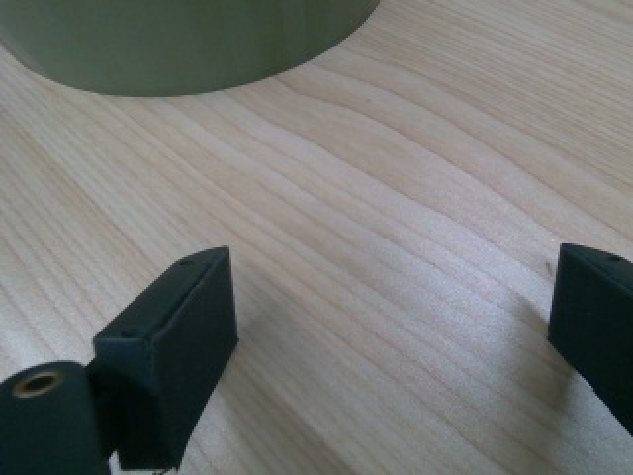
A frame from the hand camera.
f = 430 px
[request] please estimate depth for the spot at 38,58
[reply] Roughly 14.5 centimeters from the viewpoint.
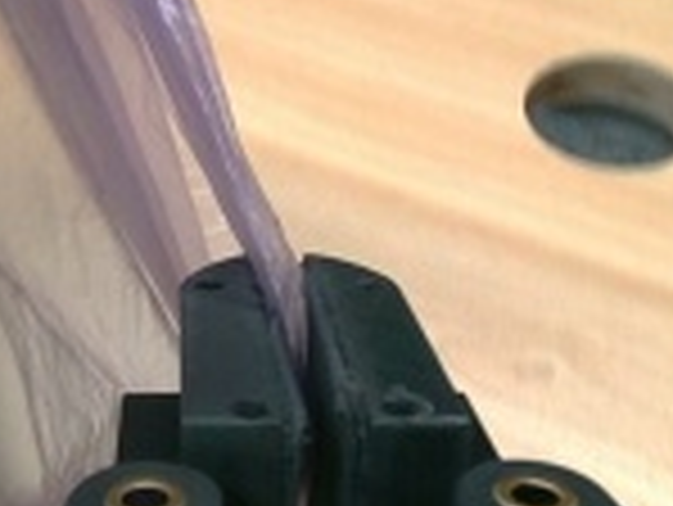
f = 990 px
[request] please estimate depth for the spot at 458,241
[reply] Roughly 26.9 centimeters from the viewpoint.
